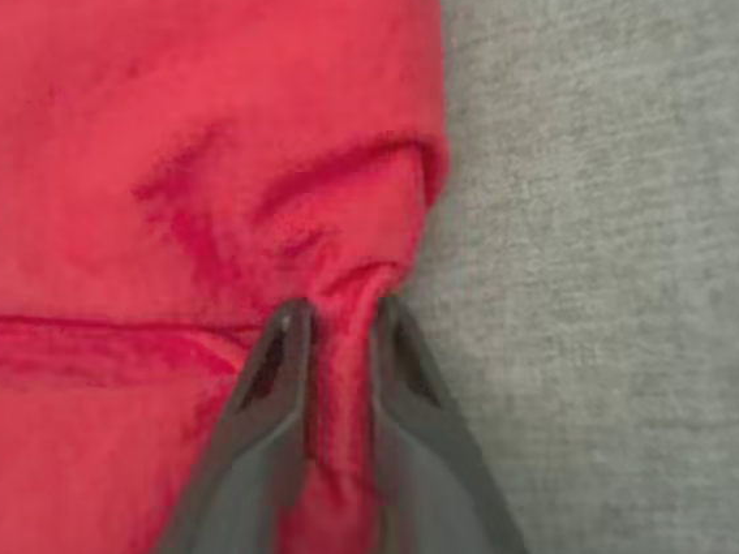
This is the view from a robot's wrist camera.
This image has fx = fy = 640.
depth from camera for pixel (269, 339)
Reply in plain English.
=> Around 0.094 m.
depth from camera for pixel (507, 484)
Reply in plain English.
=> Around 0.095 m.
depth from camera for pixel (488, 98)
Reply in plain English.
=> Around 0.112 m.
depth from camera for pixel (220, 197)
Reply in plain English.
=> Around 0.104 m.
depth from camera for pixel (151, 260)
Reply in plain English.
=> Around 0.103 m.
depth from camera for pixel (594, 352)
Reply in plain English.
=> Around 0.096 m.
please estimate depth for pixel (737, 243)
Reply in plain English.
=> 0.093 m.
